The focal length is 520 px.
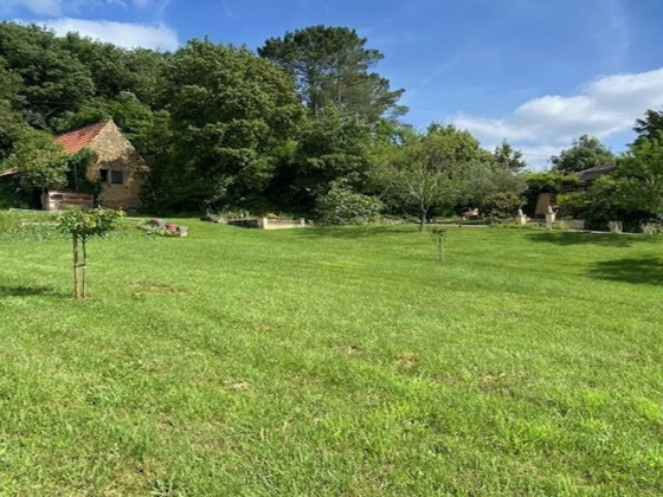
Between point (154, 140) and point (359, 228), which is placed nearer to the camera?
point (359, 228)

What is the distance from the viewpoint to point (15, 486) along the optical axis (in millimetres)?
2557

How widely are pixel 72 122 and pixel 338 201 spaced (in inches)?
985

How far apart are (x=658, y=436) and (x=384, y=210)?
27.8 meters

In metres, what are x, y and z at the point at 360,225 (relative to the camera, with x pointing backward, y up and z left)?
(-26.64, 1.19, -1.52)

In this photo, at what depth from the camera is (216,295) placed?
7.35 metres

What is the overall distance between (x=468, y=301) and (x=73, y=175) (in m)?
27.9

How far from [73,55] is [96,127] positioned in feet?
70.7

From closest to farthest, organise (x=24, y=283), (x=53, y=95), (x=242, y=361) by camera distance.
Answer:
1. (x=242, y=361)
2. (x=24, y=283)
3. (x=53, y=95)

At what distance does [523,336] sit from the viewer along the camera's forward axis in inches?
211

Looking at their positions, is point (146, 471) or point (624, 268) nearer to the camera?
point (146, 471)

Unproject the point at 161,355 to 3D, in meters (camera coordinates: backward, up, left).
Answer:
(-4.53, -0.91, 1.43)

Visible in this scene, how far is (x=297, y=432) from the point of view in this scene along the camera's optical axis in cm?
306

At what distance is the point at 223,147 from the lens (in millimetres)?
28359

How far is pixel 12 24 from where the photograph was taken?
49.1 meters

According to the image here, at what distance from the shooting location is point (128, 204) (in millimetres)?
31778

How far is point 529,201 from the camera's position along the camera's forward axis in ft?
118

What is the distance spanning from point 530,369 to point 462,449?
1.64m

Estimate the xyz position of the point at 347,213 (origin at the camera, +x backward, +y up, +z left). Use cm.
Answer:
(-2697, 182, -87)

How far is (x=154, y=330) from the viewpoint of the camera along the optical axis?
17.6ft

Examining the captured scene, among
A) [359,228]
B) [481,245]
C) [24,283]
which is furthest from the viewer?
[359,228]

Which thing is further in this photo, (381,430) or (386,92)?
(386,92)

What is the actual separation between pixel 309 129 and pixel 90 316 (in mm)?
24914
